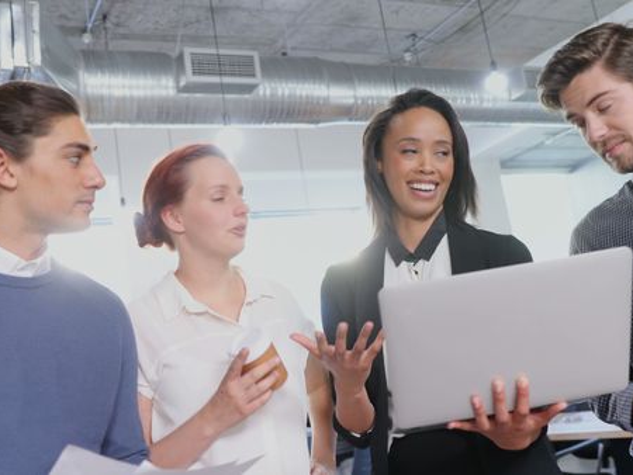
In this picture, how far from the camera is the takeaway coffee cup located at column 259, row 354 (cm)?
168.7 centimeters.
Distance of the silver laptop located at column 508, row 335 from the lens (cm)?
152.5 centimeters.
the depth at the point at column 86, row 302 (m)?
1.738 meters.
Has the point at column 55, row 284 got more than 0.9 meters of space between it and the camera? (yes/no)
Yes.
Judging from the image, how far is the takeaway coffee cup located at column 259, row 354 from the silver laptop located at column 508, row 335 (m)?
0.407 meters.
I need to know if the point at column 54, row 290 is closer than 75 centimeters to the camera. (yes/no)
No.
